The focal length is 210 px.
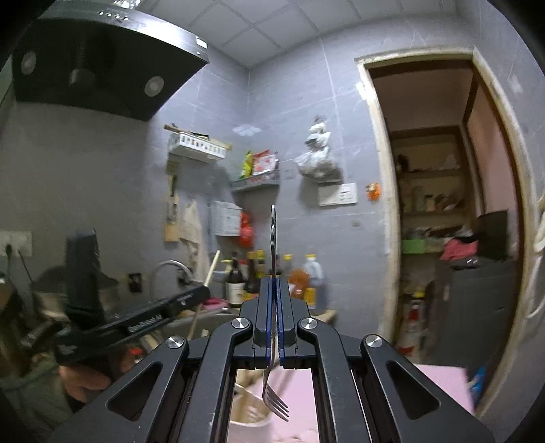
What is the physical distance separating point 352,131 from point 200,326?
1.061 m

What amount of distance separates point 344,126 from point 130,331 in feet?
3.259

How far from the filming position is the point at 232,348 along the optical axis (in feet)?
0.229

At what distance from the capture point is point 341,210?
84.4 centimetres

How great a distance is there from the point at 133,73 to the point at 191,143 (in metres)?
0.400

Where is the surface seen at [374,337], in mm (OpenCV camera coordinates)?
(42, 44, 68)

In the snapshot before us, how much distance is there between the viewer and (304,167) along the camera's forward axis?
847 mm

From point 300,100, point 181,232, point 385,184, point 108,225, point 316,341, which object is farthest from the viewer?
point 300,100

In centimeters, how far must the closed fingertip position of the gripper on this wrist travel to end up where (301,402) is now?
35.9

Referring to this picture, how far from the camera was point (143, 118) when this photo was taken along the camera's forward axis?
674 millimetres

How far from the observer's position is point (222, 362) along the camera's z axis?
0.061 metres

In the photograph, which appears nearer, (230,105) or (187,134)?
(187,134)

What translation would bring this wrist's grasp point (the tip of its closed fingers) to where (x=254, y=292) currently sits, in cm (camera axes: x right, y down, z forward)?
(-6.6, 23.7, 72.7)

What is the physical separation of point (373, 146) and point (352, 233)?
0.385 metres

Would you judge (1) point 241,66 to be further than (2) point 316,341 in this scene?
Yes

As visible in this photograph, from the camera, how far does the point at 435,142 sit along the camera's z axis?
149.1 cm

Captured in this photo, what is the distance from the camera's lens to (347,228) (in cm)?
82.5

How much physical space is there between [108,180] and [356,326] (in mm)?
1157

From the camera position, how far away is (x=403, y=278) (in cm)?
168.1

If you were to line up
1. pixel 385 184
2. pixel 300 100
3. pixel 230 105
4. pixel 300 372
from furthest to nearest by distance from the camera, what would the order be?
pixel 230 105 > pixel 300 100 > pixel 385 184 > pixel 300 372

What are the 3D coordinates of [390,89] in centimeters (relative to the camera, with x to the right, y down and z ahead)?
(107.5, -124.3, 134.3)

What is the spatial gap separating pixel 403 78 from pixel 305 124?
1.224 metres

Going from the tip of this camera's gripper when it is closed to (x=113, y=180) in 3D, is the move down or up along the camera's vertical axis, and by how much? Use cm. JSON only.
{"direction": "up", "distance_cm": 21.6}

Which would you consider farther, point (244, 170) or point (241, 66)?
point (241, 66)

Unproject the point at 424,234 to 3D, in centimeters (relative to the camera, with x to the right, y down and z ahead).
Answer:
(141.0, 6.0, 153.9)

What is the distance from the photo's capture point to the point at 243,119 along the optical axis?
1180mm

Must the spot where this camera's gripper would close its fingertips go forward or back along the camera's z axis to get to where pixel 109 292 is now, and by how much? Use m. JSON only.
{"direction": "forward", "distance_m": 0.275}
